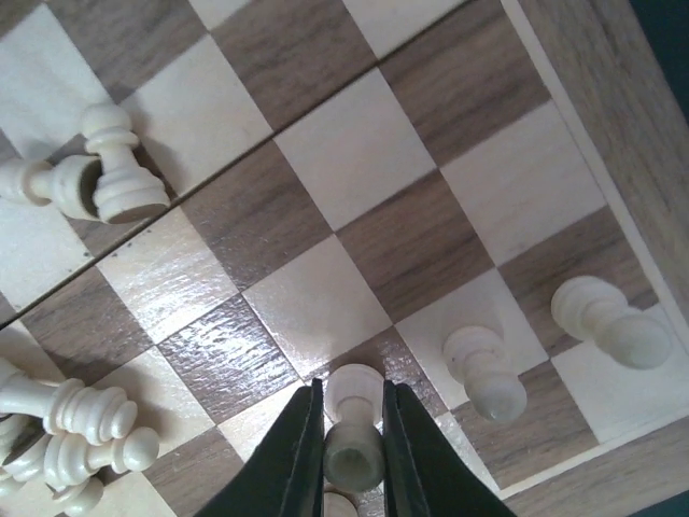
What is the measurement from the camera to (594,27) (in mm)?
95

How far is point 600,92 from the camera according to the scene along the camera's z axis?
98mm

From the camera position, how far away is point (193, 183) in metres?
0.110

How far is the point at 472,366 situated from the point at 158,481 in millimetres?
103

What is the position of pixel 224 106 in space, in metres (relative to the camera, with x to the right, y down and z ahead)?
(-0.029, -0.038, 0.105)

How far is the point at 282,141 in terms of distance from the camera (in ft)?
0.347

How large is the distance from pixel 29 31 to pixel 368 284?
4.24 inches

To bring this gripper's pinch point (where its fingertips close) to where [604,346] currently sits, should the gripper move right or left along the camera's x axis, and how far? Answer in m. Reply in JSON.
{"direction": "right", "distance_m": 0.053}

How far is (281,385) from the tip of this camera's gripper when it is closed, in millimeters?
31

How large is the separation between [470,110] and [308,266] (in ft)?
0.183

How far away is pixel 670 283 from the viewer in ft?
0.346

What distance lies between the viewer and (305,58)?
101mm

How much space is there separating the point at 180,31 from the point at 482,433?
13.3 centimetres

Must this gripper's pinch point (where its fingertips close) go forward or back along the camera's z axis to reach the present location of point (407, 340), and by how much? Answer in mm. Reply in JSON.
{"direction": "forward", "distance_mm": 19}

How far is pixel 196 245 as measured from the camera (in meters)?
0.113

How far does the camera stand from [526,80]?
0.098m

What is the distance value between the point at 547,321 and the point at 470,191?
4.0cm

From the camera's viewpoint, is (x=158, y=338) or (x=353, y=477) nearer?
(x=353, y=477)

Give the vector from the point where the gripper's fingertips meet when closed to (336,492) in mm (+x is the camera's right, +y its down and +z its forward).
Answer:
(-4, 37, 30)

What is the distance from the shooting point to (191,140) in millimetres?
107

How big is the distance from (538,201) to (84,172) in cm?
10.9

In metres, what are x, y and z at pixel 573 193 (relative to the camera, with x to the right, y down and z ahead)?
(0.057, -0.016, 0.103)

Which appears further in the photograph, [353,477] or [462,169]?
[462,169]

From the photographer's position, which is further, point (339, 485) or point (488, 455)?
point (488, 455)

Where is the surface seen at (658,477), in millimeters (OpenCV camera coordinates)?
(89, 61, 117)
